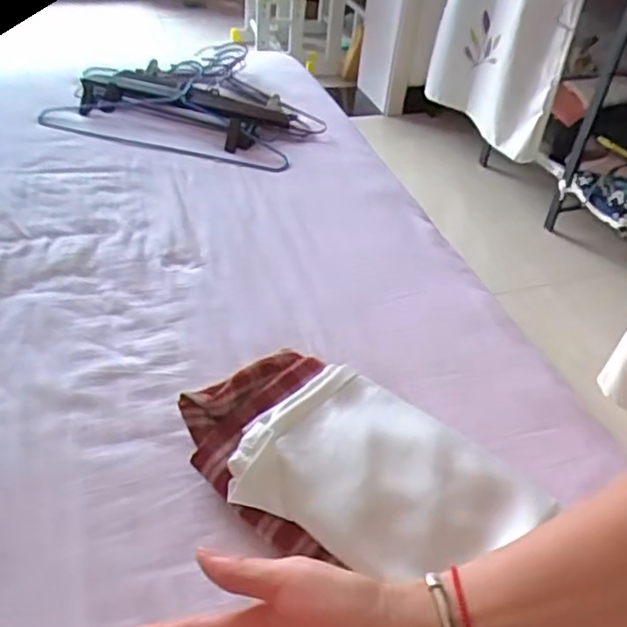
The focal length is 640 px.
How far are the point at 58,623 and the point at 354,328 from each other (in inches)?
14.81

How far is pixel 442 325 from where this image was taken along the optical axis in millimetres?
699

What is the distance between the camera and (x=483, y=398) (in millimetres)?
637

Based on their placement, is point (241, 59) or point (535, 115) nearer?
point (241, 59)

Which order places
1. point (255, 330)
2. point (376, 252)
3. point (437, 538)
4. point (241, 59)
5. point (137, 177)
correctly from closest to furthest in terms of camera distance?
point (437, 538) → point (255, 330) → point (376, 252) → point (137, 177) → point (241, 59)

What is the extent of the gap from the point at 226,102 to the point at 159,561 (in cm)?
73.6

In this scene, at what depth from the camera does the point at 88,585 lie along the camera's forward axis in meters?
0.463

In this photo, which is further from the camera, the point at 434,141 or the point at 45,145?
the point at 434,141

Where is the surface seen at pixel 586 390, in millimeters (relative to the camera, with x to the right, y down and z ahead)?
(553, 157, 1303)

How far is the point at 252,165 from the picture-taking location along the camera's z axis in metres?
0.917

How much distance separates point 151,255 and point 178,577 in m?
0.393

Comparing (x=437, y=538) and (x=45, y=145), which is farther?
(x=45, y=145)

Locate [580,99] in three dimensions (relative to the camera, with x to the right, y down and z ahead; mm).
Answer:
(716, -575, 1726)

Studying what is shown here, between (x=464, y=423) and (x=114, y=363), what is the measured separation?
0.339 metres

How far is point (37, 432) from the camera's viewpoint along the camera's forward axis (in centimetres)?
55.1

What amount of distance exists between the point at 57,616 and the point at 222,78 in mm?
868

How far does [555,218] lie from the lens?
1672mm

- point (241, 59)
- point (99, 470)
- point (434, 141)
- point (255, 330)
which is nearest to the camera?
point (99, 470)

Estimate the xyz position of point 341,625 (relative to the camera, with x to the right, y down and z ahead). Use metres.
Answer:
(0.012, 0.140, 0.289)

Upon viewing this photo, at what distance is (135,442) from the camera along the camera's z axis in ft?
1.799

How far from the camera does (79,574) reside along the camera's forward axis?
468mm

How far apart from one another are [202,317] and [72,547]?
0.266 metres

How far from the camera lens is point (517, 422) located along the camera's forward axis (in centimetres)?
61.6
